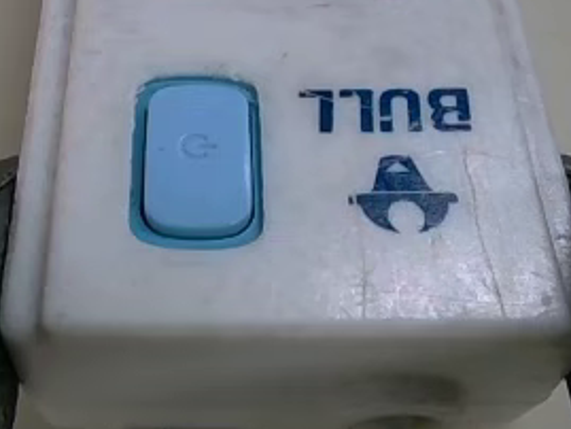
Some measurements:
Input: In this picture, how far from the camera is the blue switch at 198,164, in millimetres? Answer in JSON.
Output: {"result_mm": 83}
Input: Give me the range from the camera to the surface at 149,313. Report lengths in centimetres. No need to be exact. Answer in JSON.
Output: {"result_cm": 8}
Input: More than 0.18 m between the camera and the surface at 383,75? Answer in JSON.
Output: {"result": false}
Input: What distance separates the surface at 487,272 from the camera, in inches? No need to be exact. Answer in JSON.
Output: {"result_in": 3}
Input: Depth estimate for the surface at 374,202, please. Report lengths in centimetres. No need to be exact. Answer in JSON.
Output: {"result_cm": 8}
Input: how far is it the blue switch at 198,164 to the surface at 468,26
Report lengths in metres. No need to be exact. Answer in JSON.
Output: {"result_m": 0.04}
